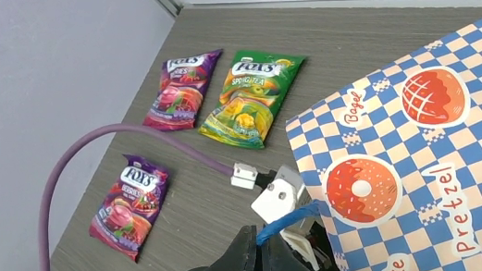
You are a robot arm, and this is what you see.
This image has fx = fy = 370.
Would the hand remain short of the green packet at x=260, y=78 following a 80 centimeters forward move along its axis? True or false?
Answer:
False.
